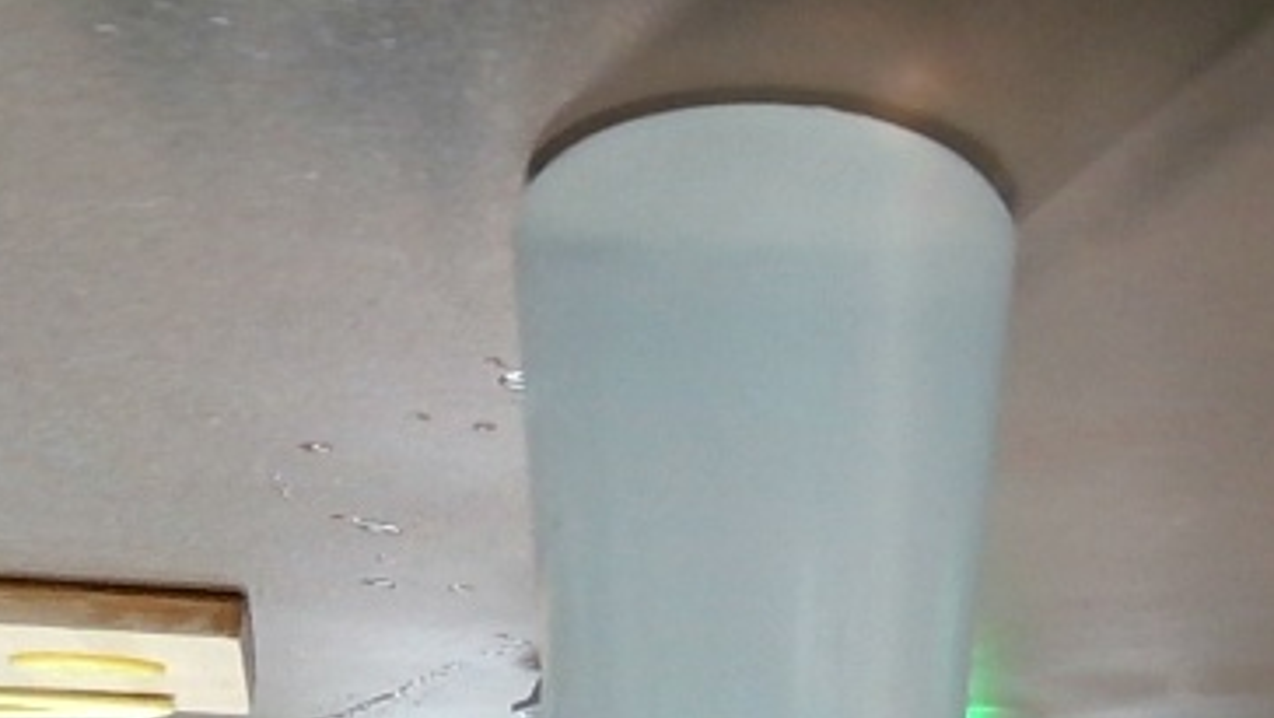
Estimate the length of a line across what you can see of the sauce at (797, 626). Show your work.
Real size ≈ 5.6 cm
Edges: (547, 626), (971, 626)
Size in pixels = 971 - 547 = 424 px
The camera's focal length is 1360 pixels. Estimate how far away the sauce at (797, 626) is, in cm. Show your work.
Depth = focal length · real size / size in pixels = 1360 · 5.6 / 424 = 18.0 cm
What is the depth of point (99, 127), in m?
0.174
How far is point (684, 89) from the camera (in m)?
0.165
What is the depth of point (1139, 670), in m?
0.751
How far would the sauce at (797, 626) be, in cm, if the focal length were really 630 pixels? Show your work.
Depth = focal length · real size / size in pixels = 630 · 5.6 / 424 = 8.3 cm
